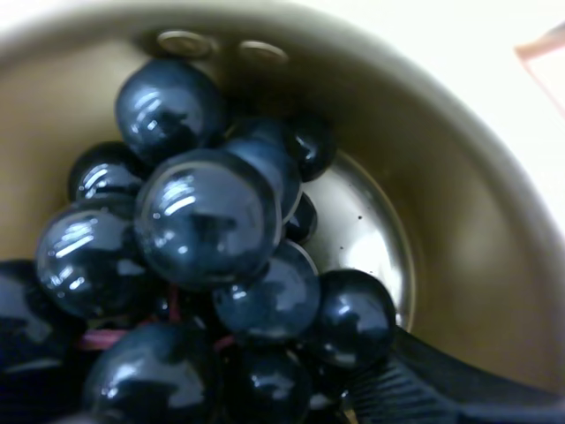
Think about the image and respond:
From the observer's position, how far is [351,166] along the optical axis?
0.120 meters

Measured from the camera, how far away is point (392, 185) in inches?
4.18

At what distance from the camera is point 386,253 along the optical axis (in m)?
0.125

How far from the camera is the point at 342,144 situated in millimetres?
108

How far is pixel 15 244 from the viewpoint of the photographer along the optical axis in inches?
3.99

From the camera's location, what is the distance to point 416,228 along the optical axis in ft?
0.353

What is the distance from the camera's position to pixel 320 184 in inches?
4.81

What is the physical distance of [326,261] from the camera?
0.127 m

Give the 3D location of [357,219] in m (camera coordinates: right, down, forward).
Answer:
(0.026, 0.001, 0.124)

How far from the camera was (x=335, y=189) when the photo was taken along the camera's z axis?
12.2 cm

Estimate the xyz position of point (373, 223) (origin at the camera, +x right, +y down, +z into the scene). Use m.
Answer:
(0.032, 0.003, 0.123)
